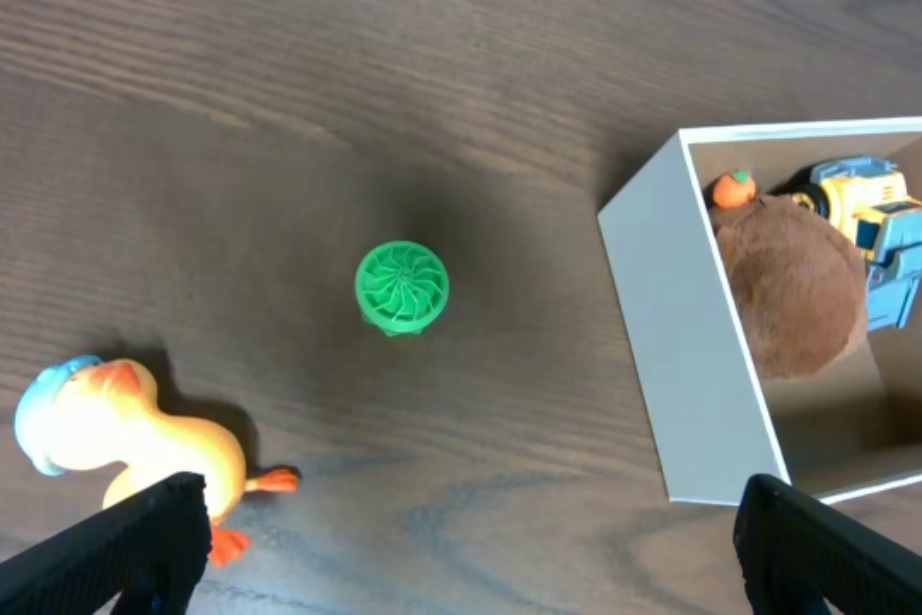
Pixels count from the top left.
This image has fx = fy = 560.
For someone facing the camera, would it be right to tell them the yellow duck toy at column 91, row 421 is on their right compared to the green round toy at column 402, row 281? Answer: yes
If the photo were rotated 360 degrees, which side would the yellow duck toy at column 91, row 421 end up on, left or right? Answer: left
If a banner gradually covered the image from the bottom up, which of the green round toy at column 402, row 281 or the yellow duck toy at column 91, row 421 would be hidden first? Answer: the yellow duck toy
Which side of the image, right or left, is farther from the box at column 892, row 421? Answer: left
